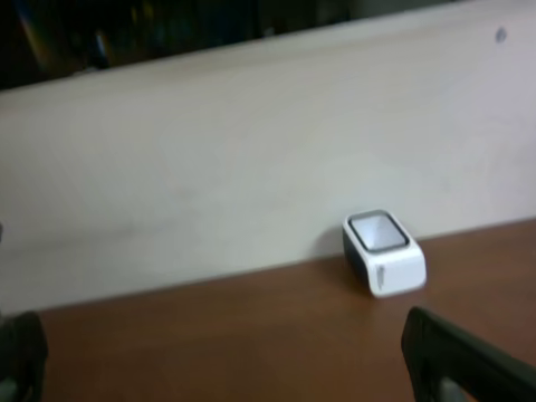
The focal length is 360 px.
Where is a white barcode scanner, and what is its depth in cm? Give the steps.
Pixel: (383, 251)
Edge pixels: (373, 212), (394, 294)
Size in the image = sqrt((394 - 373)**2 + (294 - 212)**2) = 85 px
Actual size ~ 13.4 cm
Depth = focal length * actual size / size in the image = 360 * 13.4 / 85 = 56.8 cm
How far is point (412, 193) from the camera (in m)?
0.645
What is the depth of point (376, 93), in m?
0.579
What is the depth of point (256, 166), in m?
0.614
